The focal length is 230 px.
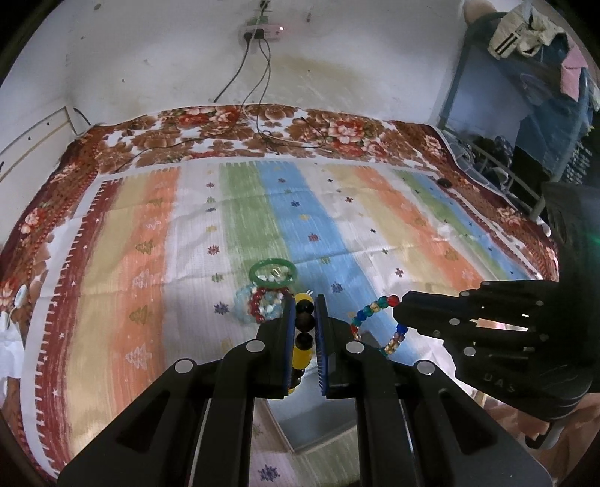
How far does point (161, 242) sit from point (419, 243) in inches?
22.06

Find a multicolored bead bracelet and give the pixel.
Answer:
(375, 324)

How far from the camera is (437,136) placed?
1069mm

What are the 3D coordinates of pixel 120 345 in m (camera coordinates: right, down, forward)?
(-0.257, 0.137, 0.223)

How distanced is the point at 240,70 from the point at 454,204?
104.8 cm

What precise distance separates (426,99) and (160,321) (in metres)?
1.608

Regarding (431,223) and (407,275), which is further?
(431,223)

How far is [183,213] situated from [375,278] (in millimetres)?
407

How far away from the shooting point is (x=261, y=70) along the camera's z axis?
79.0cm

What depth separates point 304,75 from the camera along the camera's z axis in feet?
2.809

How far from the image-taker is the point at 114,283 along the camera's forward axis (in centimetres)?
28.7

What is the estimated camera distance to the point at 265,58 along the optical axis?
74.9 centimetres

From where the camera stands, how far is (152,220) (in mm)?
403

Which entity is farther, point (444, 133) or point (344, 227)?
point (444, 133)

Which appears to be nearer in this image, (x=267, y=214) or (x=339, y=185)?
(x=267, y=214)

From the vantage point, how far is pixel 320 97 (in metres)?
0.957

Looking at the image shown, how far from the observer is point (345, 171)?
0.720m

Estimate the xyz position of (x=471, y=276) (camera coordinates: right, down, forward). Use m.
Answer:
(0.401, 0.069, 0.445)
